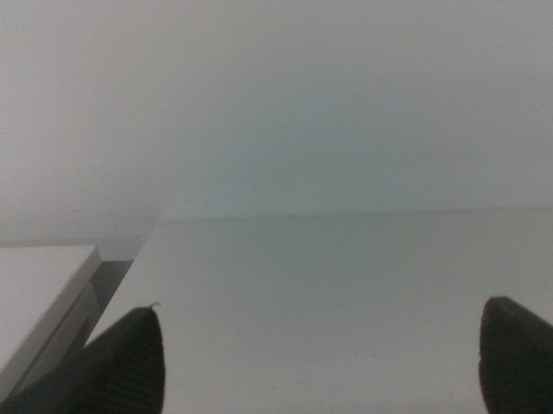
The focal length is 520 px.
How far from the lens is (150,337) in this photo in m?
0.112

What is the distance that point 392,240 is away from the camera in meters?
0.596

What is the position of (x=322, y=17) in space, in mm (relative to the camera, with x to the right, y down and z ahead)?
(50, -207, 569)

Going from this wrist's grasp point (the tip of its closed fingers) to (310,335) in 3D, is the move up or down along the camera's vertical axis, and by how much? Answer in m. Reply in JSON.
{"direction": "down", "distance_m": 0.082}

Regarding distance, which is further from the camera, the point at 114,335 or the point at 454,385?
the point at 454,385

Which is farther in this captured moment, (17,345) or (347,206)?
(347,206)

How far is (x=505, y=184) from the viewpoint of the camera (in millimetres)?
635

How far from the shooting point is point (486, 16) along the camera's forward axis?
0.556 metres

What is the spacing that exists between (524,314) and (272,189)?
1.839 ft

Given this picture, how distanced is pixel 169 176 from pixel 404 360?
1.231ft

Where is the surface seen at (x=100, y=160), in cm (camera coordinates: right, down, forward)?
(-21.6, -5.8, 65.8)

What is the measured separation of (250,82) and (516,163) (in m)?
0.335

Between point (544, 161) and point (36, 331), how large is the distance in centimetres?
58.6

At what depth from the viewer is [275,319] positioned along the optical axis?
1.585 ft

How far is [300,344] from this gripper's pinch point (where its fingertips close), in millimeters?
342

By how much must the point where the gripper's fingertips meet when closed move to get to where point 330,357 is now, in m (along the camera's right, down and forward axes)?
(0.034, 0.094, 0.312)

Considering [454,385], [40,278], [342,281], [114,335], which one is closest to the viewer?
[114,335]

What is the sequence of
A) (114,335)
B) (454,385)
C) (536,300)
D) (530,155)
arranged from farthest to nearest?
(530,155) > (536,300) > (454,385) > (114,335)

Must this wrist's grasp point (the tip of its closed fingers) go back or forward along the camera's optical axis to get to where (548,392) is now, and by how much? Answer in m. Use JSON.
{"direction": "back", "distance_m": 0.032}

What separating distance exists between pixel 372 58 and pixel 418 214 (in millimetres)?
202

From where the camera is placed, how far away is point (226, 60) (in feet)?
1.953

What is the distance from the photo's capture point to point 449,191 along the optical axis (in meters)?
0.644

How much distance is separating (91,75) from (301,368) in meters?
0.411

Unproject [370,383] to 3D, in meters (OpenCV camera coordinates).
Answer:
(0.073, 0.137, 0.401)

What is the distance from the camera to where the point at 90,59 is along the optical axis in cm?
60.5

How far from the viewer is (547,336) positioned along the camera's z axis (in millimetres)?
93

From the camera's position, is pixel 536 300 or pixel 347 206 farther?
pixel 347 206
